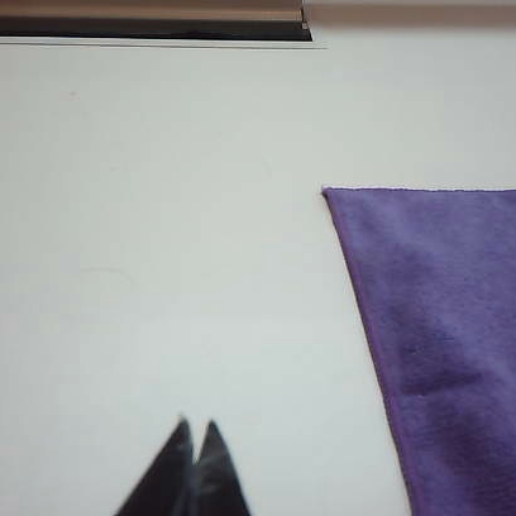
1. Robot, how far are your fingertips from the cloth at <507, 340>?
About 194 mm.
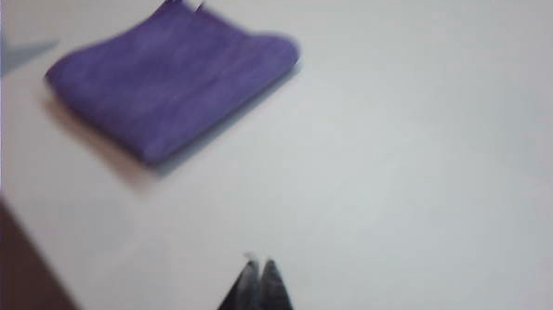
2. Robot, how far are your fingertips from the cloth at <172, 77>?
About 270 mm.
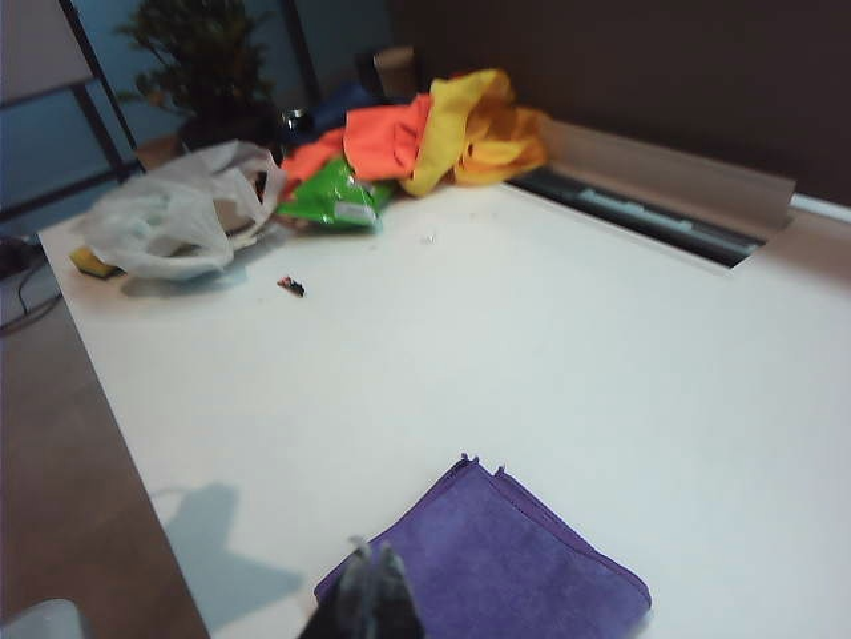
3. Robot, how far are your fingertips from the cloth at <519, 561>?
About 325 mm.
